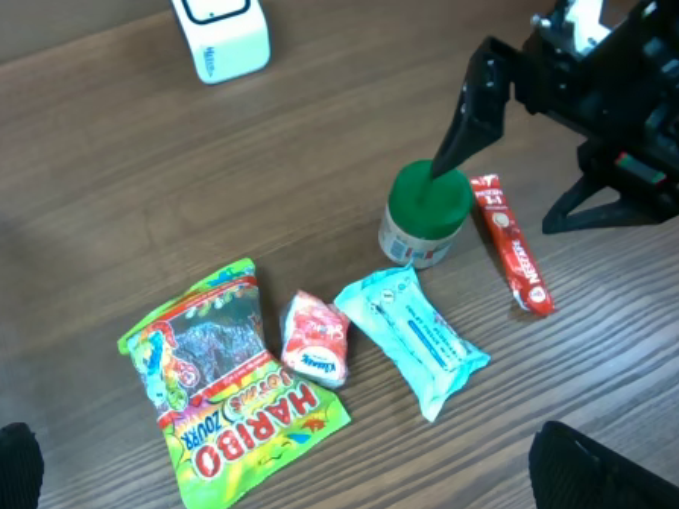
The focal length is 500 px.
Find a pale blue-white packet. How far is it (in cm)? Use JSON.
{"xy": [383, 303], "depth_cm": 41.1}
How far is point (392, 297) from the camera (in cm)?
41.3
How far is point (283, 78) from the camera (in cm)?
57.7
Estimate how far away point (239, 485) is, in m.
0.377
